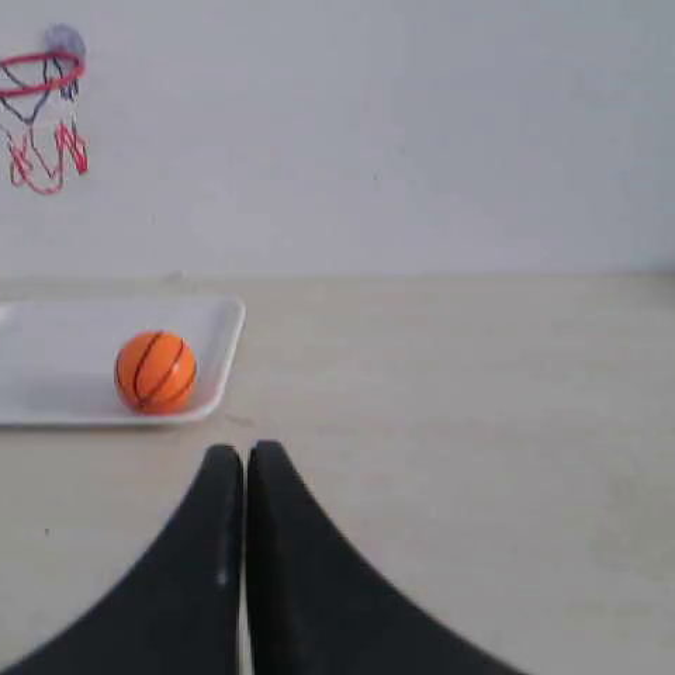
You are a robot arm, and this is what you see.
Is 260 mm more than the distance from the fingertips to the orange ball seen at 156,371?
No

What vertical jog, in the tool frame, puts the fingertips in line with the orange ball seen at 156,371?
Down 137 mm

